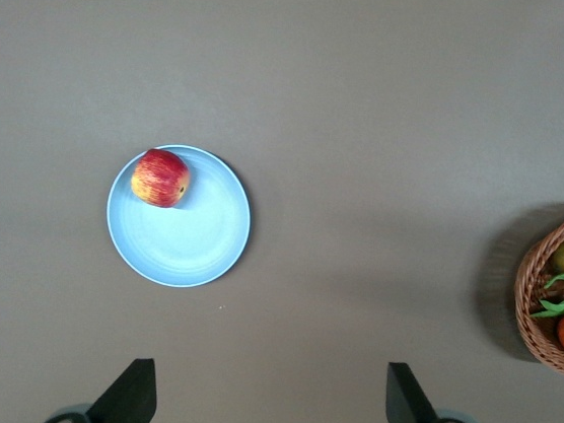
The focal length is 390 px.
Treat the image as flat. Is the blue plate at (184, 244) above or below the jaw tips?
above
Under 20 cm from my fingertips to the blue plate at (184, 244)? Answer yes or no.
no
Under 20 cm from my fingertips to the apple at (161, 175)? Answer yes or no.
no
